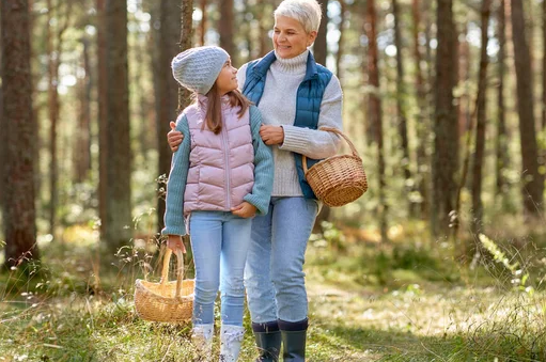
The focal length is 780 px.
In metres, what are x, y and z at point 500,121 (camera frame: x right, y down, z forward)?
(7.02, -1.85, 24.01)

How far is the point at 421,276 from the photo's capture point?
35.5 feet

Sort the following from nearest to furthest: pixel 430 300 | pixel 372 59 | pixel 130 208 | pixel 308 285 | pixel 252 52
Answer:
1. pixel 430 300
2. pixel 308 285
3. pixel 130 208
4. pixel 372 59
5. pixel 252 52

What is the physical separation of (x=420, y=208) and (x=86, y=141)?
21.0 m

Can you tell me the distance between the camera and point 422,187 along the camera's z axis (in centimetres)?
2129

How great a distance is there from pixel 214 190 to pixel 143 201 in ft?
61.4

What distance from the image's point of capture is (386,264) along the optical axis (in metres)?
11.7

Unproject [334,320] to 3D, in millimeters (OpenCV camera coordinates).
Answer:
(593, 1339, 7427)

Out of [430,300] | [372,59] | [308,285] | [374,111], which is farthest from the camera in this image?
[374,111]

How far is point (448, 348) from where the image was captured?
16.1 ft

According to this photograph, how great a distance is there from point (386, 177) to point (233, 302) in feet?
48.2

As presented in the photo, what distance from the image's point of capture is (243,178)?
4540mm

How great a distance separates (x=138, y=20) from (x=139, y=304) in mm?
20591

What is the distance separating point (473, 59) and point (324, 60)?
26.5 meters

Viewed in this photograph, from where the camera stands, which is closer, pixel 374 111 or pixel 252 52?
pixel 374 111

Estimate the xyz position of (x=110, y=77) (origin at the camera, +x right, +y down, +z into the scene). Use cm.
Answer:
(-267, -170, 1281)

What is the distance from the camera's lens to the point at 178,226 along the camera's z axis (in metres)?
4.59

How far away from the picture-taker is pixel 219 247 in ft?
15.1

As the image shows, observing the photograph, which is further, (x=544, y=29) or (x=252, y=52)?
(x=252, y=52)

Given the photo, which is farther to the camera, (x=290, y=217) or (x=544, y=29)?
(x=544, y=29)

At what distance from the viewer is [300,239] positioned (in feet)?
15.4

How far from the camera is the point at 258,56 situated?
30171 millimetres

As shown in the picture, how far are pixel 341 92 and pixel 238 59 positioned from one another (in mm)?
26815
